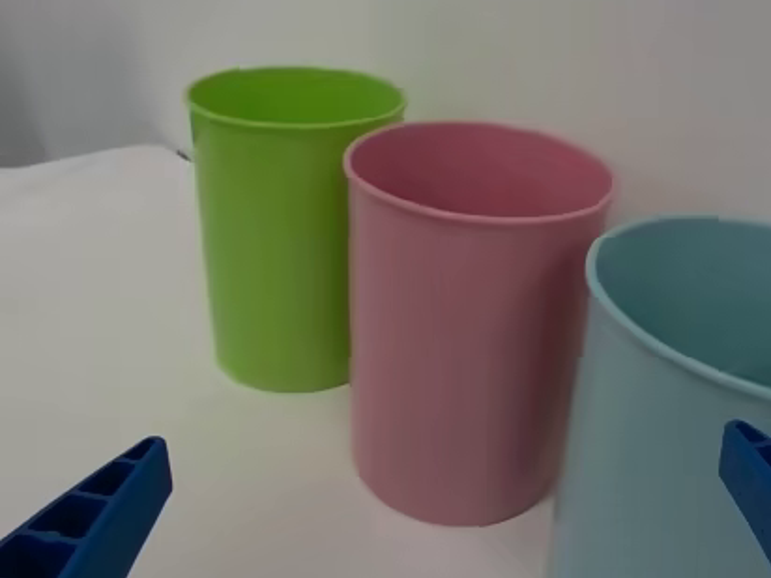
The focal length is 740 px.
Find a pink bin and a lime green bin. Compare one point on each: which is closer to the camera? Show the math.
Pink bin: pixel (468, 298), depth ≈ 39.6 cm
Lime green bin: pixel (270, 165), depth ≈ 49.5 cm
Comparison: 39.6 < 49.5
Answer: pink bin
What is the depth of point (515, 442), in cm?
45.2
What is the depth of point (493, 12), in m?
0.561
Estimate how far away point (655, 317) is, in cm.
40.5
